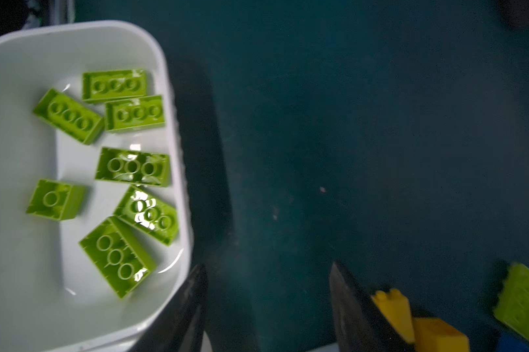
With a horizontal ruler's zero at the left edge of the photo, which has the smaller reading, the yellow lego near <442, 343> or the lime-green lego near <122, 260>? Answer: the lime-green lego
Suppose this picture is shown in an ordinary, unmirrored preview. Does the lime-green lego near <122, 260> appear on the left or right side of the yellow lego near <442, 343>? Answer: left
